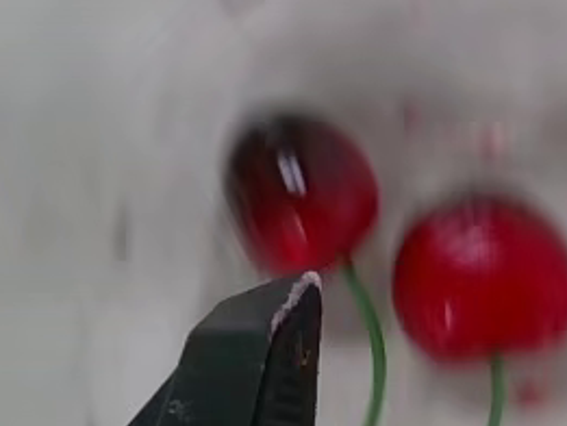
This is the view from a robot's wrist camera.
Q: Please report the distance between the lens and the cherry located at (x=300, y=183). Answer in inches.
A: 5.6 inches
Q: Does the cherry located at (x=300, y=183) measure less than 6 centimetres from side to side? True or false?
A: true
